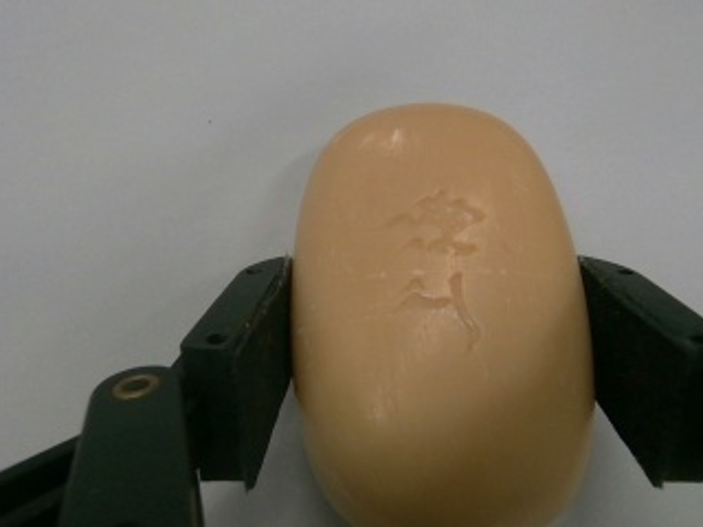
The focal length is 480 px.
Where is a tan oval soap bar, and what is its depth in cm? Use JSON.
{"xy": [444, 359], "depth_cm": 7.5}
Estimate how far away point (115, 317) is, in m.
0.113
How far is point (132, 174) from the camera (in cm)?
12.9
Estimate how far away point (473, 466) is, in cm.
7.2
